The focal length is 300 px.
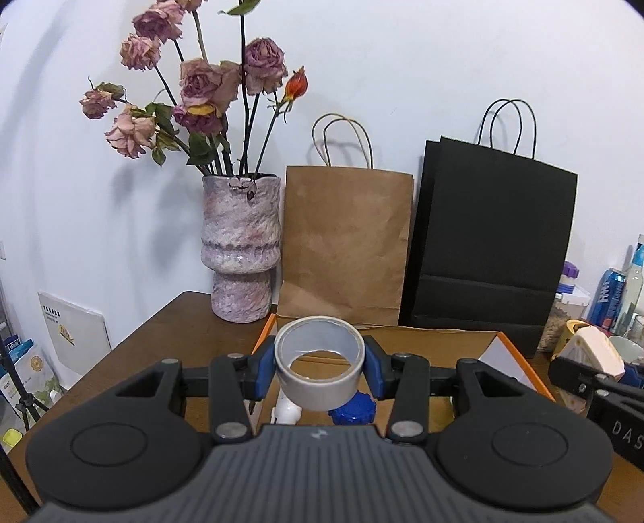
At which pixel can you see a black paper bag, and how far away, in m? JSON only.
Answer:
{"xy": [490, 245], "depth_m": 0.390}

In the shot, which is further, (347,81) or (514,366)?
(347,81)

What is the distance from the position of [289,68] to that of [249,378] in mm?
527

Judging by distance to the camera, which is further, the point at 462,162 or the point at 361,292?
the point at 361,292

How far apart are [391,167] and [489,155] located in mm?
174

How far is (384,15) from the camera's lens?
1.271 ft

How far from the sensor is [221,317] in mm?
497

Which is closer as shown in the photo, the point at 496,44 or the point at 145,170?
the point at 496,44

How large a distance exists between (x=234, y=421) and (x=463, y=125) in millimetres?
543

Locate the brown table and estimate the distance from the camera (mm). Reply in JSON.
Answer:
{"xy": [176, 329], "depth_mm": 448}

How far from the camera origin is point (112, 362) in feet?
1.119

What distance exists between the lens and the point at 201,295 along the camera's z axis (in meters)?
0.572

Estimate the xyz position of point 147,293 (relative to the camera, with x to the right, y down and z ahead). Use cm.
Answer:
(-42.2, 6.0, 64.6)

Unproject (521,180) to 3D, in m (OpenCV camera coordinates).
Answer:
(0.294, -0.129, 0.355)

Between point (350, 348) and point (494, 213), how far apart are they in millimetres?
350

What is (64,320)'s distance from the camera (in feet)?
2.426

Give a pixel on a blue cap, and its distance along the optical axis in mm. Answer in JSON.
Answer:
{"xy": [354, 412], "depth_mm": 300}

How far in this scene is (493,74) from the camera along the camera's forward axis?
1.289 ft

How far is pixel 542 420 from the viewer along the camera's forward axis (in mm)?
51

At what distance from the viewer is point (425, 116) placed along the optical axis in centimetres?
44.5

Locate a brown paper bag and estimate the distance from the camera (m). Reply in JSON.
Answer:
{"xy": [345, 245], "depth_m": 0.468}
